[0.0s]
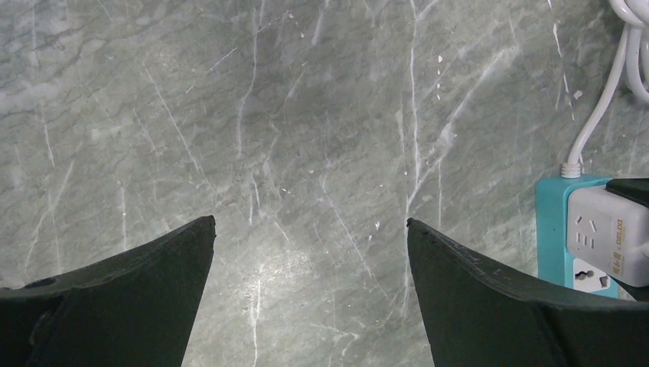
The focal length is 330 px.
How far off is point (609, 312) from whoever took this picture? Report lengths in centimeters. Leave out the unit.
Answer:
4
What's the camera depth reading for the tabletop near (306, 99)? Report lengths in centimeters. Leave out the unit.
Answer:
26
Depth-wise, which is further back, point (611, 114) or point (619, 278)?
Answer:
point (611, 114)
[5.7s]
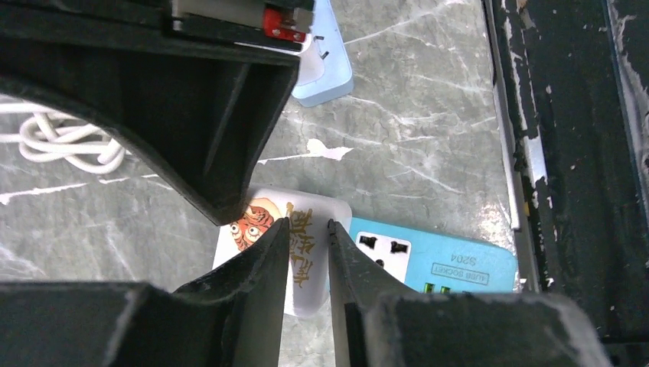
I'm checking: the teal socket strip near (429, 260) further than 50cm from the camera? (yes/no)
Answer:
no
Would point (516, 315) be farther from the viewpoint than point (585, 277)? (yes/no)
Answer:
no
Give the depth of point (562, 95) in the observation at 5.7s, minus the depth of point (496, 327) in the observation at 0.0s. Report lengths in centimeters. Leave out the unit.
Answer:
15
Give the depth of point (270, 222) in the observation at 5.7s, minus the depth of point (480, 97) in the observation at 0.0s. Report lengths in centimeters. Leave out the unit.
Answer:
-12
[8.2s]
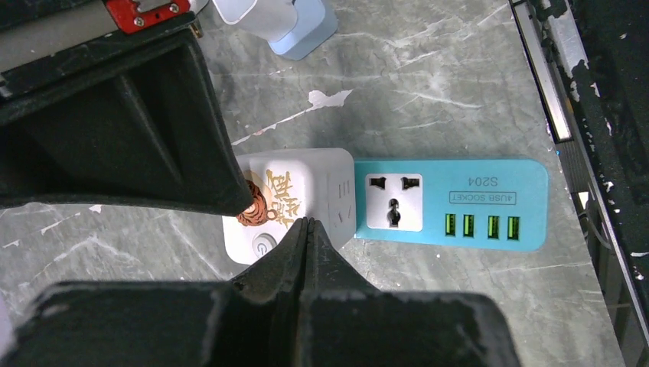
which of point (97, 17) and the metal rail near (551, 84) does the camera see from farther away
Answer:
metal rail near (551, 84)
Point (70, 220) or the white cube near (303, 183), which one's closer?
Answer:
white cube near (303, 183)
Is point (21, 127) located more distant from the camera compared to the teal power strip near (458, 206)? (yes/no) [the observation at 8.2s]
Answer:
no
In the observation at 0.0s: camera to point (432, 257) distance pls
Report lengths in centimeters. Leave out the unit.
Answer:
11
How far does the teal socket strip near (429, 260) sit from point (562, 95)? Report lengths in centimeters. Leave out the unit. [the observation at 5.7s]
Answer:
14
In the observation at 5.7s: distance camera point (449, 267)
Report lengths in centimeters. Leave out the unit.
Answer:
20
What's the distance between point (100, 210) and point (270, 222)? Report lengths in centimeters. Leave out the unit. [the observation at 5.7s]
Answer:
20
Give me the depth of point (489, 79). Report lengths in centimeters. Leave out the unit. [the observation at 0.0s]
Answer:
27
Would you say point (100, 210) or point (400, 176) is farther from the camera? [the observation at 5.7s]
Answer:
point (100, 210)
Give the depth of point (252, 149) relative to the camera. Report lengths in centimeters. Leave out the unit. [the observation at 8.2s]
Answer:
27
